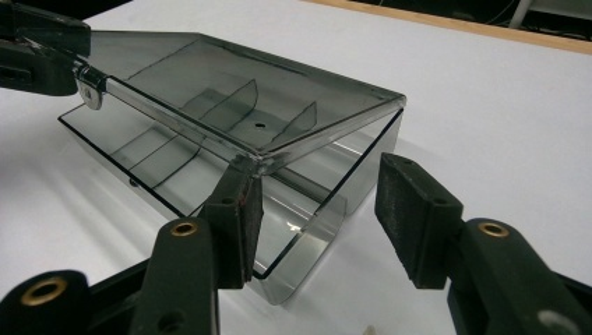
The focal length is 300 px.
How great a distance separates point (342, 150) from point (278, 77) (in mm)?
68

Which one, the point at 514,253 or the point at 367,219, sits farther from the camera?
the point at 367,219

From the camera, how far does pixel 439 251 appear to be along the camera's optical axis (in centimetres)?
7.5

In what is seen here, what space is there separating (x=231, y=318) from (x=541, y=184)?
19.3cm

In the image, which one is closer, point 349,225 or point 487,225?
point 487,225

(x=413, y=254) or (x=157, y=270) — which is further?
(x=413, y=254)

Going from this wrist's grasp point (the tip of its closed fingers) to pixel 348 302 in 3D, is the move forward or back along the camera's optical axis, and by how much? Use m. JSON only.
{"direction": "forward", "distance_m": 0.034}

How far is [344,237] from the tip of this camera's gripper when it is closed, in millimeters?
69

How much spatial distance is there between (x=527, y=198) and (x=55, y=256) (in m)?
0.279

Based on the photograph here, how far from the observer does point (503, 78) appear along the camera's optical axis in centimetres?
25.5

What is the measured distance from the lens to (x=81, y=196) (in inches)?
8.16

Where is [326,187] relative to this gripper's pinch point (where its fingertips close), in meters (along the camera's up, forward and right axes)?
(-0.006, 0.074, 0.010)

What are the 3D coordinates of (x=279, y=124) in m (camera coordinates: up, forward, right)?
(0.015, 0.111, -0.006)

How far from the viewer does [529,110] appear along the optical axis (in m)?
0.225

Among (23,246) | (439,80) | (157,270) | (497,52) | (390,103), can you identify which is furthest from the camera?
(497,52)

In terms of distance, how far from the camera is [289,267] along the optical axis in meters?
0.128

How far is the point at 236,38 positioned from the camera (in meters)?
0.354

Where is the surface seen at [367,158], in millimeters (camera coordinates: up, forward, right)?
(4, 153, 36)

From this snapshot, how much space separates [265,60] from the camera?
0.213m

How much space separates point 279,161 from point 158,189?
14.2 cm

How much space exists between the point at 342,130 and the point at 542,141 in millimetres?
170

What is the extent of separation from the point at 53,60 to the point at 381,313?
206 millimetres

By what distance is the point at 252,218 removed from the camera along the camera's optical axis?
0.271 ft

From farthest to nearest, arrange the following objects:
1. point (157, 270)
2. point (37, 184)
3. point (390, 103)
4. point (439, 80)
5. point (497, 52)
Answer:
point (497, 52) > point (439, 80) > point (37, 184) > point (390, 103) > point (157, 270)

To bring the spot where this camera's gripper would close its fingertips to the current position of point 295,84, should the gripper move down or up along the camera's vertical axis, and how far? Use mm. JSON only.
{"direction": "up", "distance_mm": 54}

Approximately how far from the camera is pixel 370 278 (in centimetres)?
15.3

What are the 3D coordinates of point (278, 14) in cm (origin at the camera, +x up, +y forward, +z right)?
(19.7, 39.1, -2.2)
